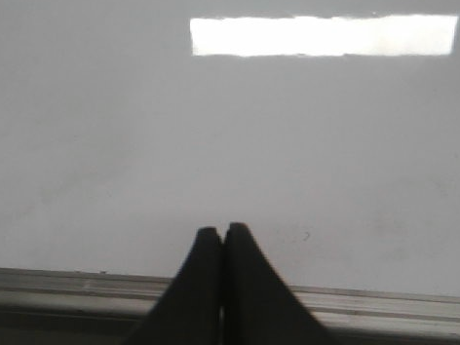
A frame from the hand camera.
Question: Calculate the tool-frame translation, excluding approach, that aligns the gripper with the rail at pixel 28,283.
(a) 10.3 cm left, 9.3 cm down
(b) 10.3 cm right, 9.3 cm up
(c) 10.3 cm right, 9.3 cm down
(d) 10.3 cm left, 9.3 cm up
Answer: (a) 10.3 cm left, 9.3 cm down

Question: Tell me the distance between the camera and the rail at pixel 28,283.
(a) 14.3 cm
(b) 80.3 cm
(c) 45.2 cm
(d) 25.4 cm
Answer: (d) 25.4 cm

